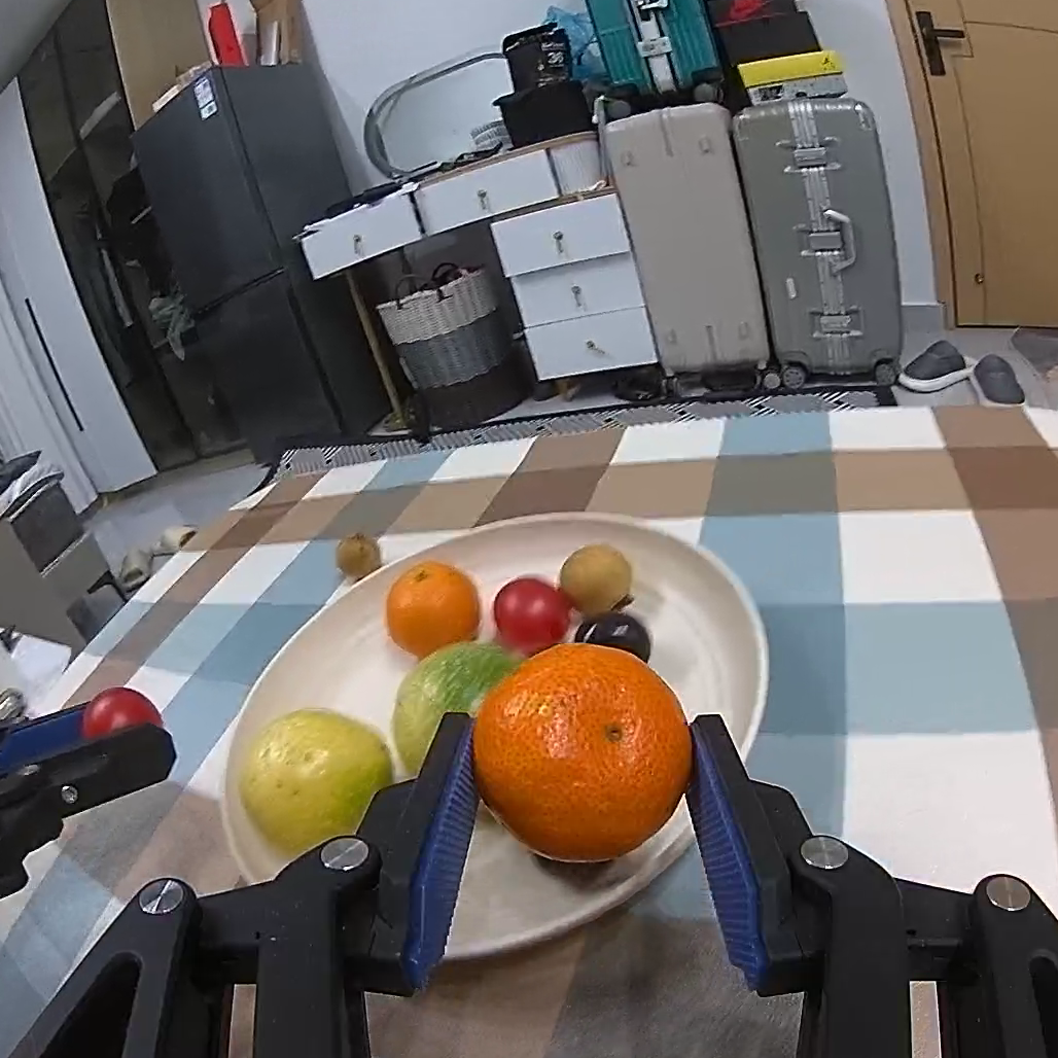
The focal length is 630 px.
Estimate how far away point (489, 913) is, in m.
0.159
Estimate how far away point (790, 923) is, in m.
0.067
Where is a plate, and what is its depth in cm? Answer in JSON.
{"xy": [520, 897], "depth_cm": 16.2}
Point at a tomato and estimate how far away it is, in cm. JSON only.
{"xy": [119, 707], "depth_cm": 15.3}
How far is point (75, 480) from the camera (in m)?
2.546
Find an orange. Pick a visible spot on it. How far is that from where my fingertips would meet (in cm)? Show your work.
Where the fingertips would meet: pixel (588, 756), depth ≈ 12.9 cm
Orange: pixel (583, 740), depth ≈ 10.2 cm
Ahead = object depth - fingertip depth = 10.2 - 12.9 = -2.7 cm
Right of the fingertips ≈ -0.1 cm
Down from the fingertips ≈ -1.0 cm
Distance = √(ahead² + right² + down²) = √((-2.7)² + (-0.1)² + (-1.0)²) = 2.9 cm
